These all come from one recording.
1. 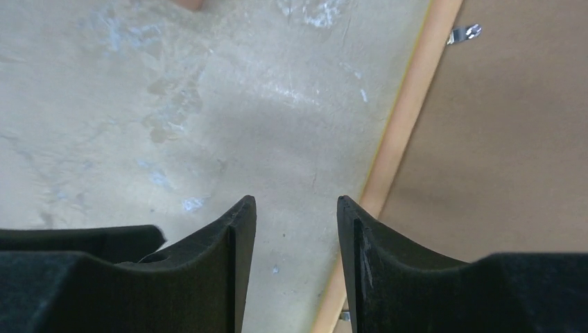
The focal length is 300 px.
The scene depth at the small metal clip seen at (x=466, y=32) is 0.179 m.
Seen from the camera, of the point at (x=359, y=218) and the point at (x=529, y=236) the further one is the point at (x=529, y=236).
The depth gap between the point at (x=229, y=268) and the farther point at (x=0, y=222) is 0.220 m.
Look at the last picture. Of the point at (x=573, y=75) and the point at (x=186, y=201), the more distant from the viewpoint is the point at (x=186, y=201).
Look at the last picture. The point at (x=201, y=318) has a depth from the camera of 0.067 m.
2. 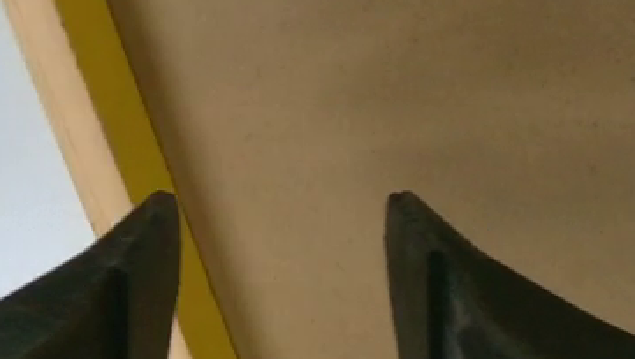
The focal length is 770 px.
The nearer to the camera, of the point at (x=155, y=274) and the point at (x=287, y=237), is the point at (x=155, y=274).
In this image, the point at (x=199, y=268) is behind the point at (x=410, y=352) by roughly 0.090 m.
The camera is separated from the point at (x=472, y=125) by 0.179 m.
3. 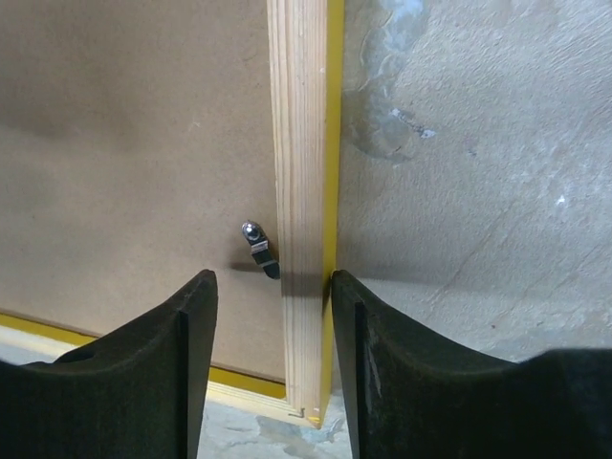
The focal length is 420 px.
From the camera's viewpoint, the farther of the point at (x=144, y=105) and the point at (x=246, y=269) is the point at (x=246, y=269).
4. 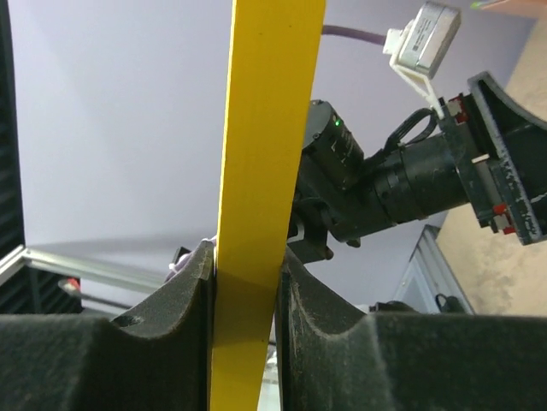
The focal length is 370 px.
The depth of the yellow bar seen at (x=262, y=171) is 0.102 m.
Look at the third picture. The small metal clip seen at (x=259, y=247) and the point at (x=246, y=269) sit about 0.014 m from each other.
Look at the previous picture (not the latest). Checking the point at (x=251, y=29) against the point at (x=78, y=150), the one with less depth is the point at (x=251, y=29).
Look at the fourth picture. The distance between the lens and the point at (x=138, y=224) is 0.861 m.
